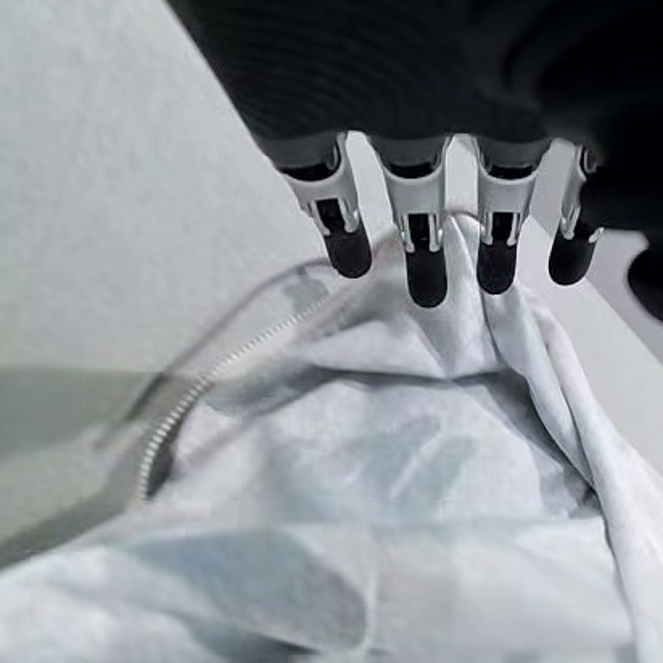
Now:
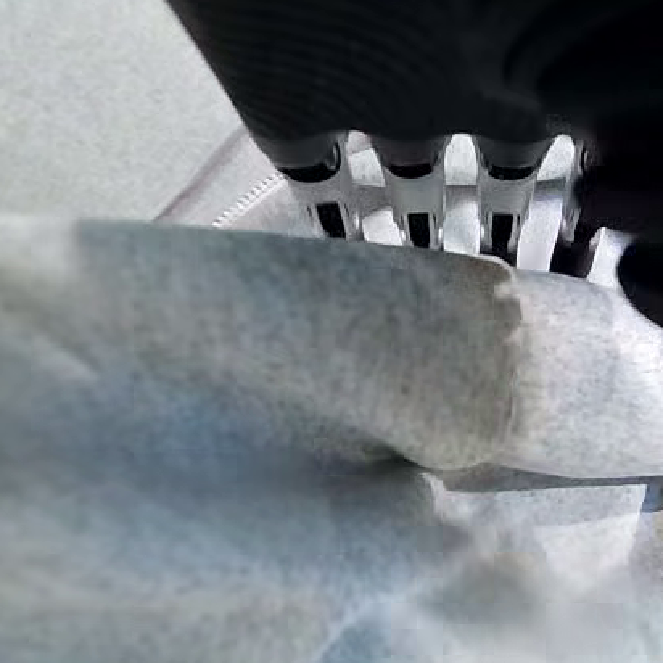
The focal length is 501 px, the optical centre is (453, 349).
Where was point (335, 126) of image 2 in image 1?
on the gripper
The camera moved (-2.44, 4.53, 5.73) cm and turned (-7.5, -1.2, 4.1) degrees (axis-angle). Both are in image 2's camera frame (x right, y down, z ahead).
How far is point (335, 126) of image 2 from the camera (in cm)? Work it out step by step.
Same point in image 1: it moves with the camera, so can't triangulate
Depth by eye ~ 7.8 cm
